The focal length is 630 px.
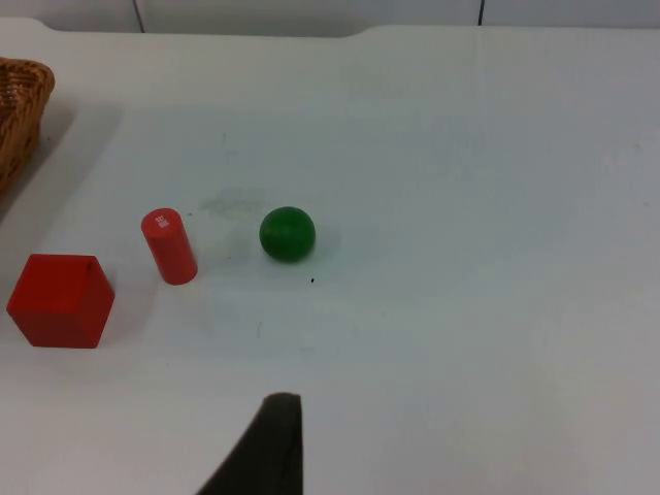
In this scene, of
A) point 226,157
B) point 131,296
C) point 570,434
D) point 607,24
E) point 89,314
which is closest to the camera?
point 570,434

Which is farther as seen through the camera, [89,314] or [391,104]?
[391,104]

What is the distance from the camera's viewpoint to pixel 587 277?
0.484 metres

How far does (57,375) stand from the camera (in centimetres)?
44.8

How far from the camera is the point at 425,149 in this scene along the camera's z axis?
1.938ft

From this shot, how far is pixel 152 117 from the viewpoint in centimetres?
63.7

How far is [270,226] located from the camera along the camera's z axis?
1.590ft

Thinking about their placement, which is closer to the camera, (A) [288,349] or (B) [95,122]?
(A) [288,349]

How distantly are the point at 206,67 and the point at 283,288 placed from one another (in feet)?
1.059

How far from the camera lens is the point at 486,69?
0.669 metres

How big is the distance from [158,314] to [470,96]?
379mm

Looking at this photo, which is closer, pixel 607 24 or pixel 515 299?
pixel 515 299

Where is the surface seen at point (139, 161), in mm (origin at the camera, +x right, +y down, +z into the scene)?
(-178, -98, 594)

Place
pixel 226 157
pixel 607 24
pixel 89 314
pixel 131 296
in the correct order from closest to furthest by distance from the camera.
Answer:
1. pixel 89 314
2. pixel 131 296
3. pixel 226 157
4. pixel 607 24

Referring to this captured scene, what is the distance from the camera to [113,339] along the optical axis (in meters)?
0.466

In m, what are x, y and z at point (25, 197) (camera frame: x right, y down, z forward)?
(-0.271, -0.061, 0.568)

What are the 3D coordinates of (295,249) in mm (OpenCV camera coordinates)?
(-26, -12, 487)

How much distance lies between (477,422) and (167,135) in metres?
0.400

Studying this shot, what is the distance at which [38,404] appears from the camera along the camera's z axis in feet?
1.424

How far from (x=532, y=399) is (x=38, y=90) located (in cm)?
48.8

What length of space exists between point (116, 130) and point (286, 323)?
0.296 m

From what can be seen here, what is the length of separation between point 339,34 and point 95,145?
0.318 m

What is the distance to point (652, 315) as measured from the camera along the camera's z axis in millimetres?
460
